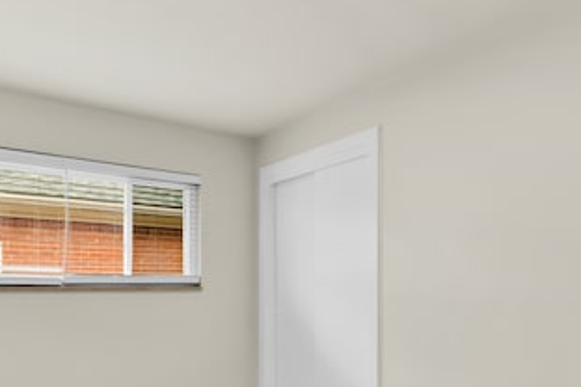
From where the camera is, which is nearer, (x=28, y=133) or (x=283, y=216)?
(x=28, y=133)

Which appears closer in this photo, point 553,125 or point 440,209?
point 553,125

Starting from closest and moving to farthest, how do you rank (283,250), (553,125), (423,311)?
1. (553,125)
2. (423,311)
3. (283,250)

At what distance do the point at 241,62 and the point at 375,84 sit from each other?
2.83 ft

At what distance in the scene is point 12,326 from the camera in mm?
3250

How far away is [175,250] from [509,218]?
2.59 meters

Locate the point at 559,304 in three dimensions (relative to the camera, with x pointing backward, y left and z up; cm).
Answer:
(-223, -121, -51)

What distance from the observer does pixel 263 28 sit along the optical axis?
2691 mm

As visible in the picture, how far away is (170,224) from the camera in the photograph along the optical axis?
4113 mm

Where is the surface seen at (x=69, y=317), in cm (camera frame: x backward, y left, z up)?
(-347, 152, -87)

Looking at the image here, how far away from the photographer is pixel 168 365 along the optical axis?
3814 mm

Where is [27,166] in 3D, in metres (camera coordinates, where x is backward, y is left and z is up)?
(-3.50, 1.75, 0.15)

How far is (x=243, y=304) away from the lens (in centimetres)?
429

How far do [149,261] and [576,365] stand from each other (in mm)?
2975

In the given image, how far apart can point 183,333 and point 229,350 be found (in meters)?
0.45

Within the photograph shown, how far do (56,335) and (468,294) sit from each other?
266 cm

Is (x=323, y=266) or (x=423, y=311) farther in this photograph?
(x=323, y=266)

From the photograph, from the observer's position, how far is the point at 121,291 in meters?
3.72

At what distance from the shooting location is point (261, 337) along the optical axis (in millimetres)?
4235

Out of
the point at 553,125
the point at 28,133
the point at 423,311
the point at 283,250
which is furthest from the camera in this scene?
the point at 283,250

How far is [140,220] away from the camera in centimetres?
396

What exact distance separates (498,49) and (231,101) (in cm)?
176

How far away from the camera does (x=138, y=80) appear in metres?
3.32
